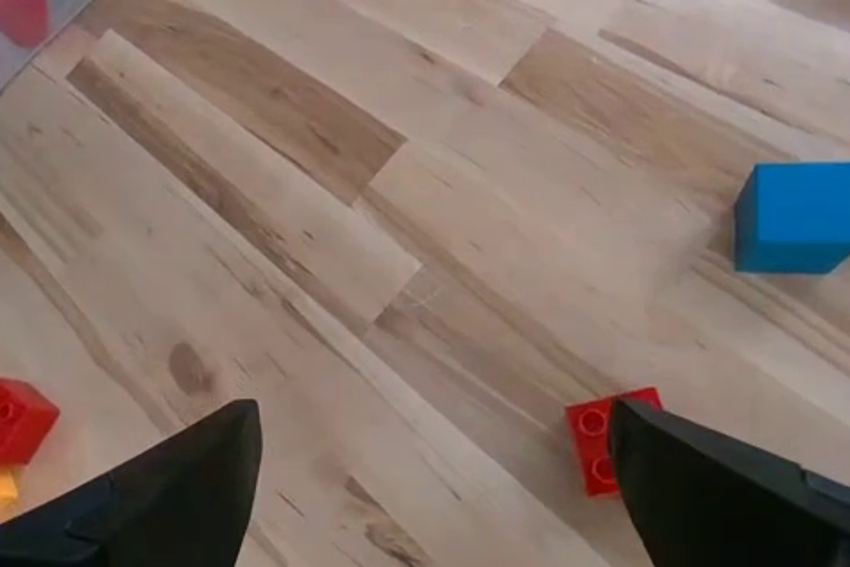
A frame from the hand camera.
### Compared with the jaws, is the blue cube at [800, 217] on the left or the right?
Right, judging by the image.

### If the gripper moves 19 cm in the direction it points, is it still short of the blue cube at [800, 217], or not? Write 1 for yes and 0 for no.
0

